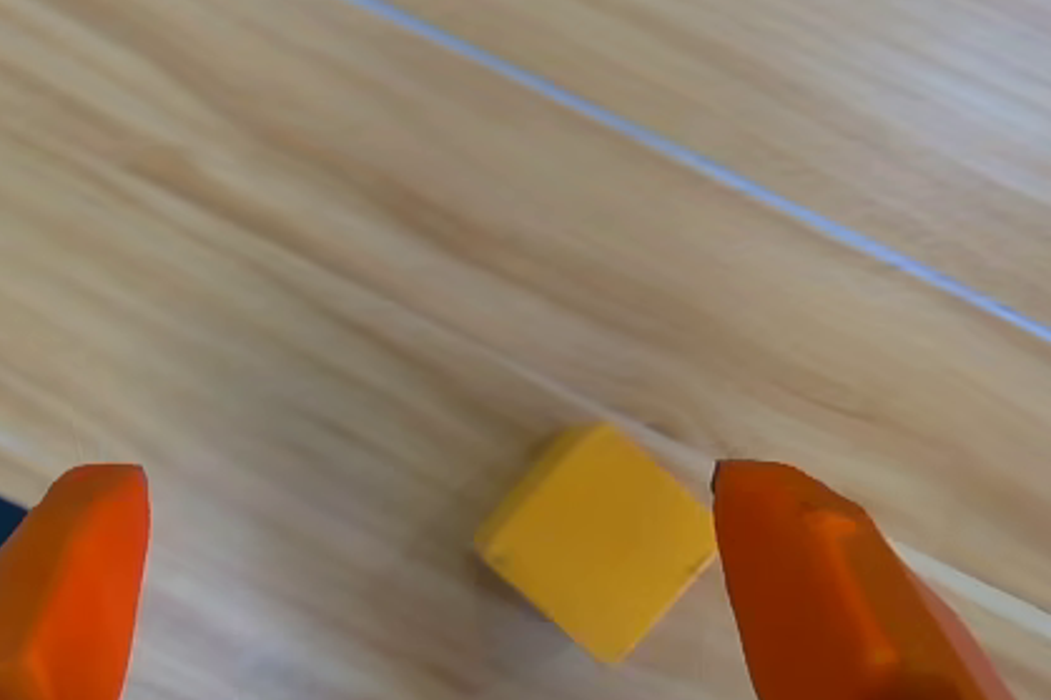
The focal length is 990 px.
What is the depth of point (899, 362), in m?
0.25
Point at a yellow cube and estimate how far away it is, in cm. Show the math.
Location: (603, 540)
Opposite edges: (538, 609), (660, 470)
Size in the image = √((660 − 538)² + (609 − 470)²) = 185 px
Physical size ≈ 4.0 cm
Distance = focal length × physical size ÷ size in the image = 990 × 4.0 ÷ 185 = 21.4 cm
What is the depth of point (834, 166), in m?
0.25
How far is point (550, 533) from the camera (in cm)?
21.0
